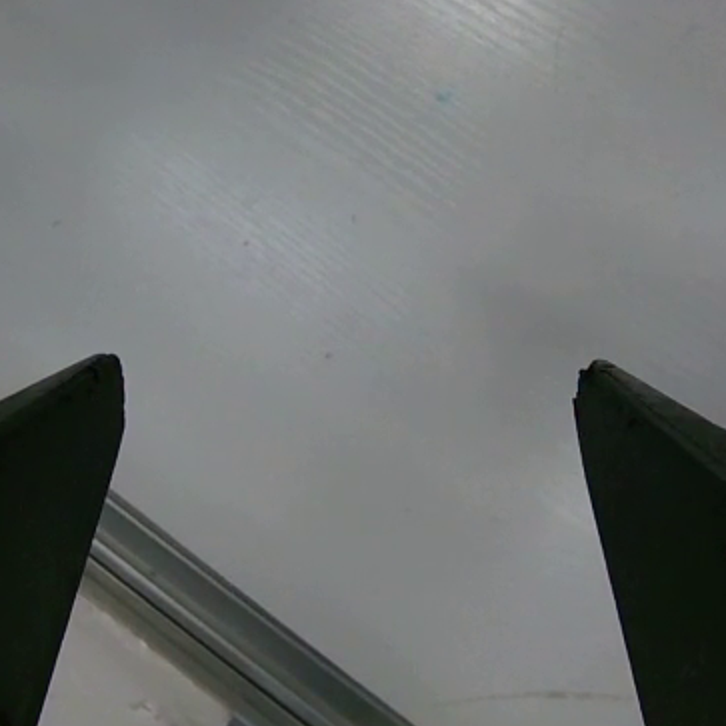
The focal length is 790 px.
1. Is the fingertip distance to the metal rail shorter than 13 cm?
no
